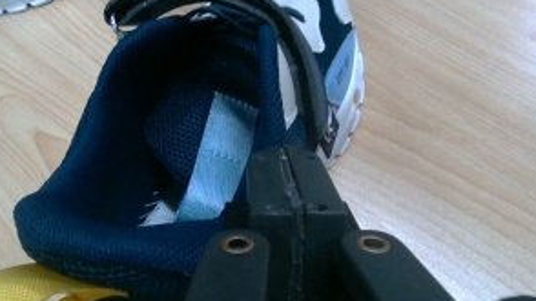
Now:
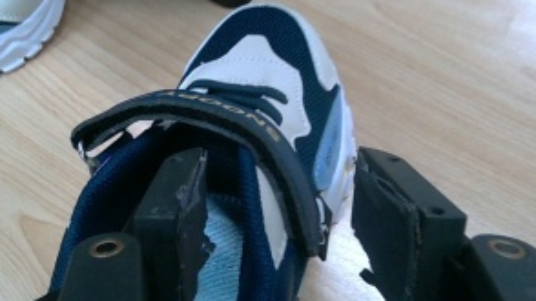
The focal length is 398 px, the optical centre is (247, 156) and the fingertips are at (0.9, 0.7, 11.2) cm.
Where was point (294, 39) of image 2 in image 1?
out of view
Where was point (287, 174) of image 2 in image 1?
[302, 50]
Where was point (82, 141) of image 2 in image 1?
[115, 14]
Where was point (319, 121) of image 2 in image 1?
[333, 45]
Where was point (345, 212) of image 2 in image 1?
[350, 147]
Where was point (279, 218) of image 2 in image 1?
[292, 91]
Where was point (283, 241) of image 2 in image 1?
[294, 112]
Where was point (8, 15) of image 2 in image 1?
out of view
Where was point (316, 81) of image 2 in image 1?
[333, 12]
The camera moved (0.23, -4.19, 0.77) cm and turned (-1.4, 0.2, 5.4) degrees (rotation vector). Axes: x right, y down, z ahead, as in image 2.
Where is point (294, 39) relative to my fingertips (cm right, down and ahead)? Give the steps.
In image 1: out of view, so can't triangulate
Depth ≈ 18.2 cm
Right of the camera = (x − centre x) × depth / focal length = (294 − 247) × 18.2 / 398 = 2.1 cm
Down from the camera = (y − centre y) × depth / focal length = (39 − 156) × 18.2 / 398 = -5.4 cm
Offset = (right, down, depth) − fingertips = (2.1, -5.4, 18.2) − (0.9, 0.7, 11.2) = (1.2, -6.1, 7.0) cm
Is that point where the fingertips would close? no
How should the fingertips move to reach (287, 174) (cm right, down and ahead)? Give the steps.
In image 1: (302, 50)
Lens distortion: small
Corrected for the turn = (302, 50) rotated by (1.4, -0.2, -5.4) degrees = (290, 35)
Parallax in y = 35 − 174 = -139 px
Pixels from centre = 35 − 156 = -121 px
Depth = (focal length × move down − pixels from centre × move ahead) / parallax = (398 × (-4.19) − (-121) × 0.77) / (-139) = (-1667.62 − (-93.17)) / (-139) = -1574.45 / (-139) = 11.3 cm
Right of the camera = (x − centre x) × depth / focal length = (287 − 247) × 11.3 / 398 = 1.1 cm
Down from the camera = (y − centre y) × depth / focal length = (174 − 156) × 11.3 / 398 = 0.5 cm
Offset = (right, down, depth) − fingertips = (1.1, 0.5, 11.3) − (0.9, 0.7, 11.2) = (0.2, -0.2, 0.1) cm
Is that point where the fingertips would close? yes
